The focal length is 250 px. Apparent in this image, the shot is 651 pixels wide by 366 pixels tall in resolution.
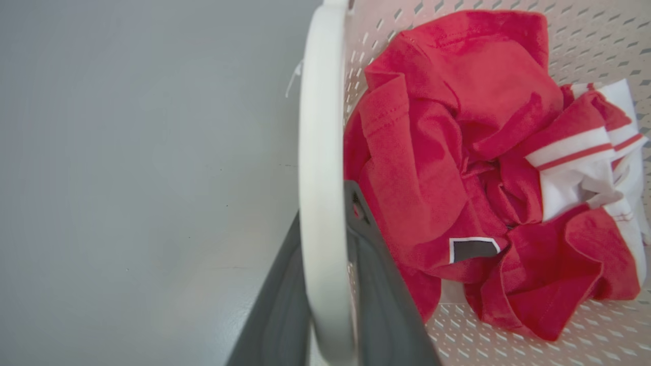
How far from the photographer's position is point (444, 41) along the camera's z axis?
5.54 inches

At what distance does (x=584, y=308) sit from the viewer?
155 mm

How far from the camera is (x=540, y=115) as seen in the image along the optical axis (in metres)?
0.134

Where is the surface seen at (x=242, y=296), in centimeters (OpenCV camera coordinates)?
(-7.2, 10.7, 21.7)

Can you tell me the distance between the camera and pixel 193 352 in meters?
0.207

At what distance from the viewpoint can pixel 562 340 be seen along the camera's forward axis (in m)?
0.141

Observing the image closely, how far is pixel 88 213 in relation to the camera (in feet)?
0.718

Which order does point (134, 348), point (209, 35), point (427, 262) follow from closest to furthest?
1. point (427, 262)
2. point (134, 348)
3. point (209, 35)

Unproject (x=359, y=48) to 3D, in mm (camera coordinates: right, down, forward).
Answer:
(19, -68, 134)

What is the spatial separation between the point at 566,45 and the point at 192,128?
0.303 metres

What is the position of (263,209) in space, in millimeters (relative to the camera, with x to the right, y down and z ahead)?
(-56, 32, 228)

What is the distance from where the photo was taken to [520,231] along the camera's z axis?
0.159 meters

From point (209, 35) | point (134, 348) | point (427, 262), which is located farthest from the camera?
point (209, 35)

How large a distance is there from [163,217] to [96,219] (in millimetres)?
62

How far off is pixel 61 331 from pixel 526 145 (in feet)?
1.276

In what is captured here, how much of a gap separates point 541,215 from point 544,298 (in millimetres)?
50

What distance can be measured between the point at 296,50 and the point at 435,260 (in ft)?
0.744

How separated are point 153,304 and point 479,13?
32.4cm

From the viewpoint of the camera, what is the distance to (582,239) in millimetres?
141

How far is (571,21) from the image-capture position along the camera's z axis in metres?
0.146

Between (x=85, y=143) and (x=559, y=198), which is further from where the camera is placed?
(x=85, y=143)

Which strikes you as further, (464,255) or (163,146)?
(163,146)

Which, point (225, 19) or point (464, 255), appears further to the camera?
point (225, 19)
